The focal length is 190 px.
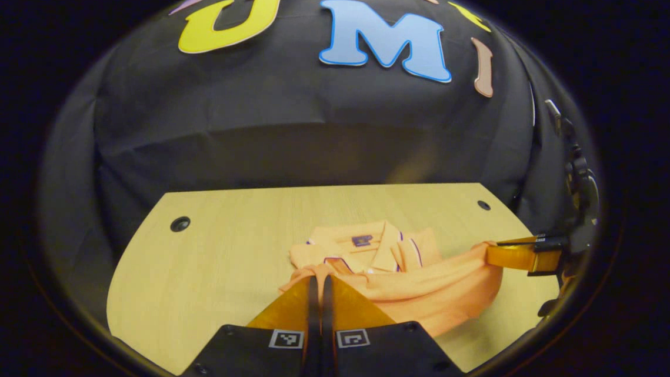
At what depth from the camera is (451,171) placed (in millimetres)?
578

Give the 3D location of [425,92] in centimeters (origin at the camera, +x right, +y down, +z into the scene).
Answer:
(25.4, -30.2, 41.0)

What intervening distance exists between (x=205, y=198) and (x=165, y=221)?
13.9 cm

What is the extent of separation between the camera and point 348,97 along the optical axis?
414mm

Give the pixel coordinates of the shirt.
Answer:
(414,288)

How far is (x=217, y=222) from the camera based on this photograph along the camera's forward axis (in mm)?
349

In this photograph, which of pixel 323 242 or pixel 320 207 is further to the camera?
pixel 320 207

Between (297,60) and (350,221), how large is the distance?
1.457ft

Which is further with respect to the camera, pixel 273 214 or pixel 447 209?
pixel 447 209

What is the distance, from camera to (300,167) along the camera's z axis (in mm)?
493

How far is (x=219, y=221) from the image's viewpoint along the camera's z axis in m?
0.35

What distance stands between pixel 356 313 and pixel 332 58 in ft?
1.65

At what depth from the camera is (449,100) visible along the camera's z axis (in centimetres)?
43.1

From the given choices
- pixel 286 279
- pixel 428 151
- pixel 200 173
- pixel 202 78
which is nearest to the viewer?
pixel 286 279

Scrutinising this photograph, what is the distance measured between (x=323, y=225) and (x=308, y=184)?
0.18 meters

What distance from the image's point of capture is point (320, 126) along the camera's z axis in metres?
0.44

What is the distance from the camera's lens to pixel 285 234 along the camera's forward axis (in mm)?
345

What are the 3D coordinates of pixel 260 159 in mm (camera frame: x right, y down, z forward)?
(-194, -89, 459)
